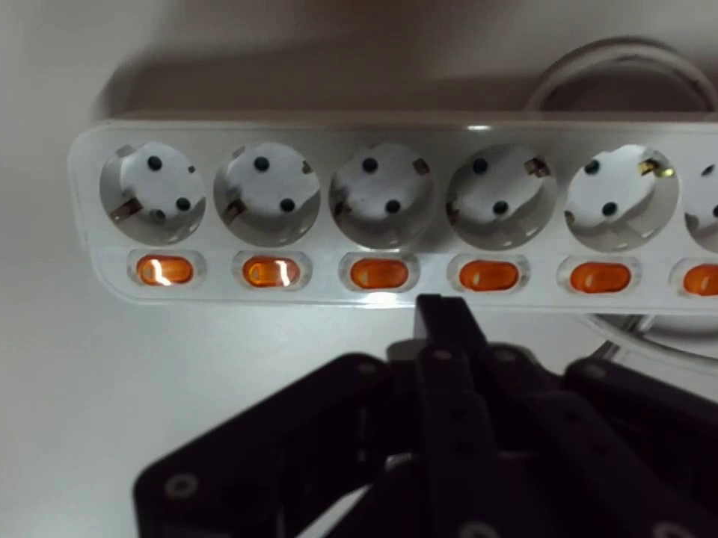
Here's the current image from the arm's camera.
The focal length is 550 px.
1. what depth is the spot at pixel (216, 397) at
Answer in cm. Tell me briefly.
It's roughly 28.1 centimetres from the lens.
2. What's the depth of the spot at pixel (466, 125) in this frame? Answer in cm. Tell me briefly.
It's about 19.2 centimetres away.
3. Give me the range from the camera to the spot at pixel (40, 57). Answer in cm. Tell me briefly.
Depth: 21.9 centimetres.
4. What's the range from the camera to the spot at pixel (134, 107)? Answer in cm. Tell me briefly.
Estimated at 22.7 centimetres.
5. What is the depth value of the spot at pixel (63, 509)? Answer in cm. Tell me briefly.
Around 30.5 centimetres.
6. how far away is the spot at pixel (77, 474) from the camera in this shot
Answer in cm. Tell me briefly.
29.6 centimetres, roughly.
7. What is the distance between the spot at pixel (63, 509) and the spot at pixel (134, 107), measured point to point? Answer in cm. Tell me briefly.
Around 23.0 centimetres, point to point.
